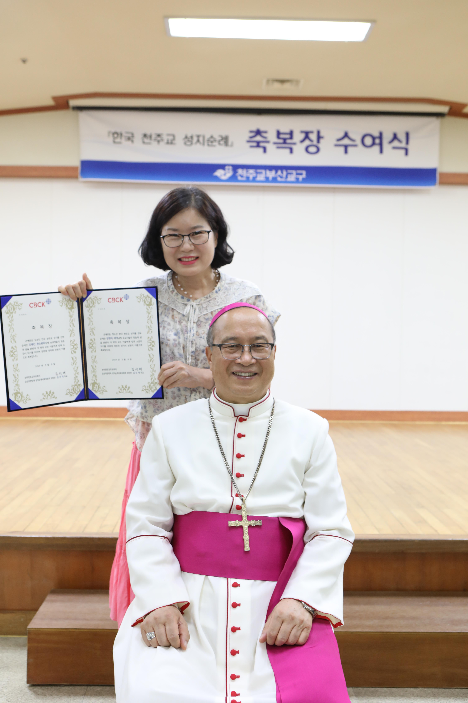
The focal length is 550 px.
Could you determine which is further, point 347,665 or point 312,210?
point 312,210

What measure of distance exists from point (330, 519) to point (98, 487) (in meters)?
2.16

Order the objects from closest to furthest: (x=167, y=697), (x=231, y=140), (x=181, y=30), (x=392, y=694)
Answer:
(x=167, y=697) < (x=392, y=694) < (x=181, y=30) < (x=231, y=140)

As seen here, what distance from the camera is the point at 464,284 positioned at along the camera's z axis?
229 inches

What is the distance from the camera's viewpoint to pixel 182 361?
5.80 ft

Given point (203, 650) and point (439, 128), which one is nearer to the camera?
point (203, 650)

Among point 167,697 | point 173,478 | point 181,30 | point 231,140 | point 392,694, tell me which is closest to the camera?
point 167,697

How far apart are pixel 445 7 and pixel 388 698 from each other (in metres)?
4.06

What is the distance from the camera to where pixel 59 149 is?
5590 millimetres

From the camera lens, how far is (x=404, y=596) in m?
2.36

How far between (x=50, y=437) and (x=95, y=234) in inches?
85.1

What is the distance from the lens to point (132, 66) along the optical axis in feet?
15.2

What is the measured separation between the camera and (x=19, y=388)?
6.00 feet

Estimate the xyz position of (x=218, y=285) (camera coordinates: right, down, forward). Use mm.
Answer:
(-53, -220, 1826)

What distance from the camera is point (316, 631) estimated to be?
55.6 inches

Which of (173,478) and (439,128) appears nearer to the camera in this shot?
(173,478)

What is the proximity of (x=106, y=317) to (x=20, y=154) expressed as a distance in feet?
14.9

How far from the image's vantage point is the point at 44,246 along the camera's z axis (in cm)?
571

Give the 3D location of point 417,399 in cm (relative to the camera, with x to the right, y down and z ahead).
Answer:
(195, 51, 583)

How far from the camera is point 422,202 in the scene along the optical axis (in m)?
5.71

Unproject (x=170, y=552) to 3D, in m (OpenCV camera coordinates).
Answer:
(-0.18, 0.56, 1.51)

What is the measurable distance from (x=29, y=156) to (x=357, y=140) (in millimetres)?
3342

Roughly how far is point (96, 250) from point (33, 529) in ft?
12.3
